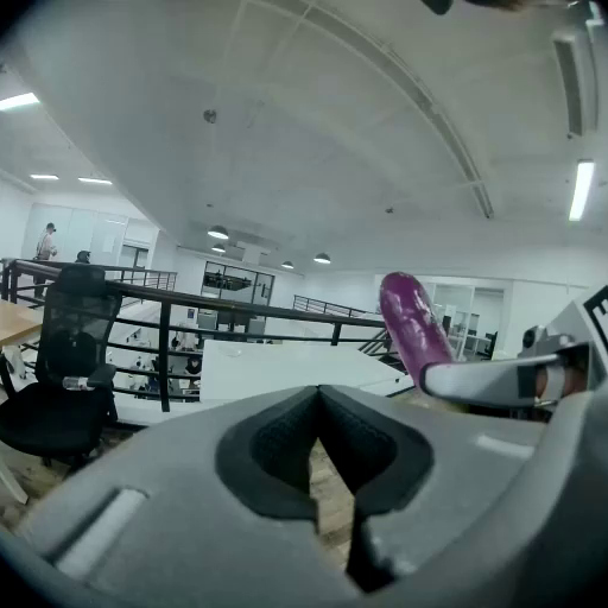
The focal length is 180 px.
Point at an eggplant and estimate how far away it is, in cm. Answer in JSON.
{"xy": [412, 327], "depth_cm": 13.4}
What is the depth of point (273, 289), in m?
6.47
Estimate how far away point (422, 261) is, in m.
4.22
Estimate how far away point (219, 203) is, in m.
3.70
